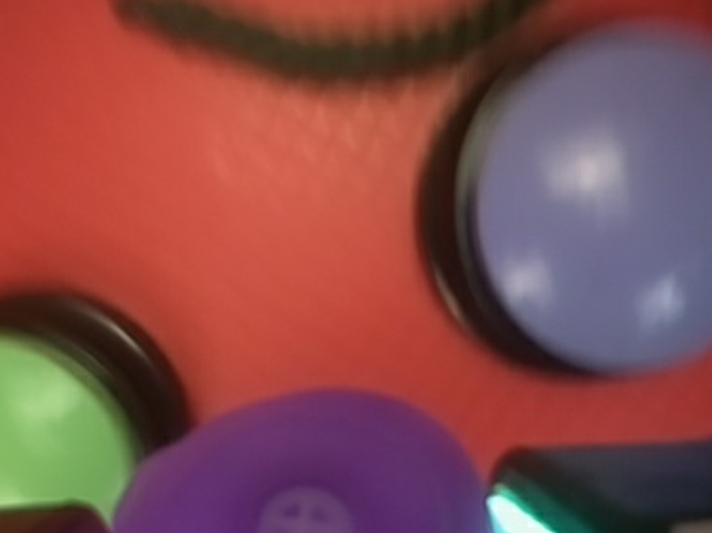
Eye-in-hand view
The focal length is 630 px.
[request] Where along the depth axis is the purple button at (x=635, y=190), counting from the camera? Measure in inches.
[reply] Depth: 5.5 in.
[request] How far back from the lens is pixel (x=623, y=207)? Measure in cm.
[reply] Its depth is about 13.9 cm.
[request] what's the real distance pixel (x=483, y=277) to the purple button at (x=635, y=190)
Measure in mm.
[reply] About 37 mm apart.
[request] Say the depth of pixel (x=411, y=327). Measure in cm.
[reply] Close to 17.3 cm.
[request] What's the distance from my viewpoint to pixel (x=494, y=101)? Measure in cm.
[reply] Maybe 14.6 cm.
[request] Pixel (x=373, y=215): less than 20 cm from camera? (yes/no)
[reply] yes
